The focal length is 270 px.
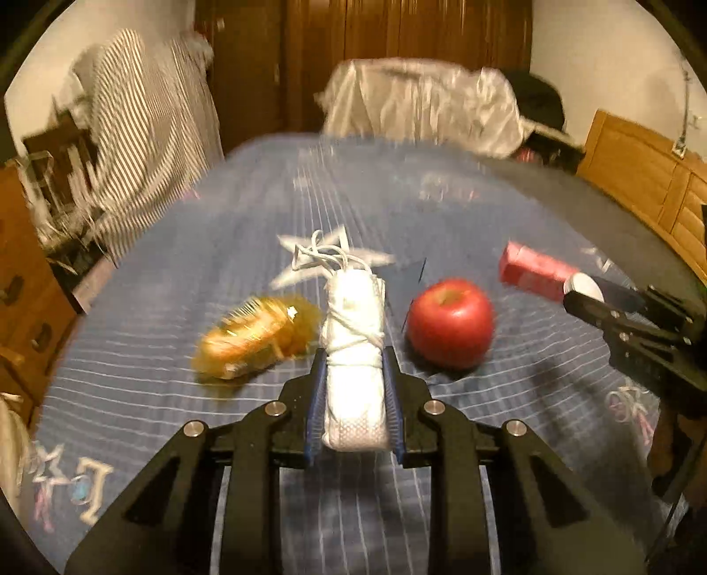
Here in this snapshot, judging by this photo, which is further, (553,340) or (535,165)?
(535,165)

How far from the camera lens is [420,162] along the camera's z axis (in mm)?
725

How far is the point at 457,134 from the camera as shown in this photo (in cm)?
116.7

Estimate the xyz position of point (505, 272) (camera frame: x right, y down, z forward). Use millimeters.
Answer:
(193, -29, 314)

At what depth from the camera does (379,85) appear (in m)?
1.03

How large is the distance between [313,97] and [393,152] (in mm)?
1106

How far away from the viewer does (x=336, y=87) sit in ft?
3.44

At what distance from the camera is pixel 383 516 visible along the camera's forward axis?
0.398 ft

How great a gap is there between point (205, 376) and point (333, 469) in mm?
123

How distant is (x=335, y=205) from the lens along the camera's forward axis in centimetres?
43.5

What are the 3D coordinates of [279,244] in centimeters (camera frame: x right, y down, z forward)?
(-9.8, -6.5, 33.2)

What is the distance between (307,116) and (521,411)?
188.3 centimetres

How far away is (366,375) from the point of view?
106mm

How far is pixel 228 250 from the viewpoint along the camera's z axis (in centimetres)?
31.7

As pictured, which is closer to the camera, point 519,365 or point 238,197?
point 519,365

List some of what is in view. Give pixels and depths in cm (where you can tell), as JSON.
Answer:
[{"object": "striped garment", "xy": [146, 128]}, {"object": "wooden cabinet", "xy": [654, 190]}, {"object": "gold crumpled wrapper", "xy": [256, 338], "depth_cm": 18.3}, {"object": "rolled white face mask", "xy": [353, 354], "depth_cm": 11.2}, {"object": "blue bedspread", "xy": [176, 398], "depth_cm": 16.7}, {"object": "red apple", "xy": [449, 323], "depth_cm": 19.5}]

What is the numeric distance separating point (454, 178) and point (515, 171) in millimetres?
487

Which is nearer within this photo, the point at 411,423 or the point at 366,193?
the point at 411,423
